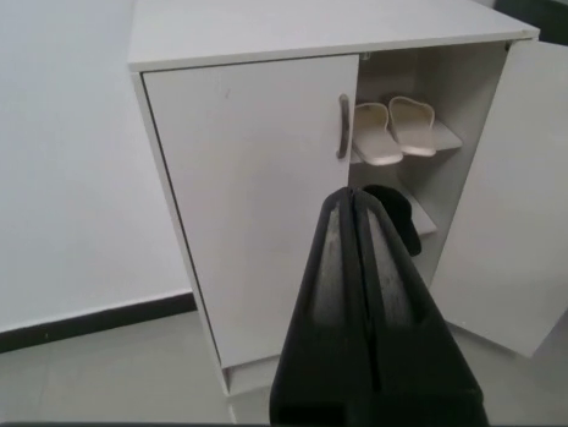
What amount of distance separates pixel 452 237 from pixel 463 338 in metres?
0.393

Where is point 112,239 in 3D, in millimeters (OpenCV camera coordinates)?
(-339, 51, 831)

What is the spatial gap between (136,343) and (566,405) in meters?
0.982

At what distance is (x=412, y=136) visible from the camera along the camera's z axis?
24.27 inches

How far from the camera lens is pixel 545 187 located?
0.547m

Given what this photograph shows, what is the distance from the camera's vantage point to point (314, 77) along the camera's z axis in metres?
0.426

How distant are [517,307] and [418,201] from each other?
0.897ft

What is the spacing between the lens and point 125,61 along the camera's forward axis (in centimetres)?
61.9

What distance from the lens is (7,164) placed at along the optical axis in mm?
690

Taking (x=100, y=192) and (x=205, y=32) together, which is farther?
(x=100, y=192)

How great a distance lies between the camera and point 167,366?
0.918 meters

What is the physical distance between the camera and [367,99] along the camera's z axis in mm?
754

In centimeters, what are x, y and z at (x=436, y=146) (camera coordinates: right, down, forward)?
(24.4, -10.7, 62.2)

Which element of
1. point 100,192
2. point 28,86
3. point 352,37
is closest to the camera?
point 352,37

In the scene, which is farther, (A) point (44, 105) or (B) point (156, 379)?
(B) point (156, 379)

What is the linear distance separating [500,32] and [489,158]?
18.6 cm

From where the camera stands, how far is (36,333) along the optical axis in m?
0.940

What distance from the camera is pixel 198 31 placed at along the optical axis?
0.432 meters

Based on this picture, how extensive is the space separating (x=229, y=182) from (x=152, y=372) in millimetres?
618

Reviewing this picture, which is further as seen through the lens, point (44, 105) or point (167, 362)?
point (167, 362)

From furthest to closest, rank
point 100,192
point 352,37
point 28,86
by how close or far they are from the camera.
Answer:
1. point 100,192
2. point 28,86
3. point 352,37

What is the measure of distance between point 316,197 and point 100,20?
393 mm

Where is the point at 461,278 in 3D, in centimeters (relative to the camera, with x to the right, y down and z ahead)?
(33.3, 12.2, 72.6)
